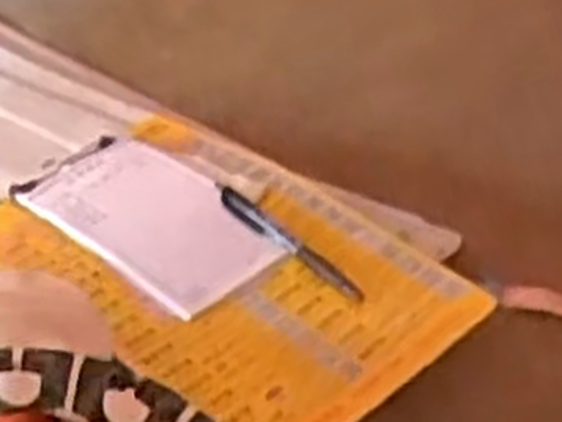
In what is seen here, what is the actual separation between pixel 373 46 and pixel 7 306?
717 millimetres

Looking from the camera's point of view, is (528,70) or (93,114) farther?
(528,70)

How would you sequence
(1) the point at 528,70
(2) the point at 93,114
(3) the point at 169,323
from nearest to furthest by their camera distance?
(3) the point at 169,323
(2) the point at 93,114
(1) the point at 528,70

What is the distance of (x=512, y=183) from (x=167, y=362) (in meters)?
0.418

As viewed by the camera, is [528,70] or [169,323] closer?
[169,323]

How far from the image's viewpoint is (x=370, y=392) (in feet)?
2.340

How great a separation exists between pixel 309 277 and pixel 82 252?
15.1cm

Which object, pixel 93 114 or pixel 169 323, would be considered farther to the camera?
pixel 93 114

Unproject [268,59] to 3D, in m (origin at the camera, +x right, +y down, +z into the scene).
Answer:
(-0.011, -0.127, 0.990)

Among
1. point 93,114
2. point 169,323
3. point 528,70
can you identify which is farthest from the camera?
point 528,70

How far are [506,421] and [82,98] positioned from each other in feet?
1.378

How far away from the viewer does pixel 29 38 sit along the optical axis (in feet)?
3.383

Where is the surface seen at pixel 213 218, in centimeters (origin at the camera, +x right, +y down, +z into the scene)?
(-4.7, 0.5, 81.1)

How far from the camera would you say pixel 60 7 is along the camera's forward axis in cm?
107.4

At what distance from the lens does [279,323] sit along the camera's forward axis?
2.431 feet

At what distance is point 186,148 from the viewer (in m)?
0.888

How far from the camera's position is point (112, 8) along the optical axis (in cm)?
106.7

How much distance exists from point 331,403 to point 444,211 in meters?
0.305

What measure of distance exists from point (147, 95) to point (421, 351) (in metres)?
0.369

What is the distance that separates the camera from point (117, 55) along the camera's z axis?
1019 mm

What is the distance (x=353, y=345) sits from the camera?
744mm

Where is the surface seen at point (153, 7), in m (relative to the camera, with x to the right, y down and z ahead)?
(-0.115, -0.185, 1.057)

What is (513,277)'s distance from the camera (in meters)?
0.966
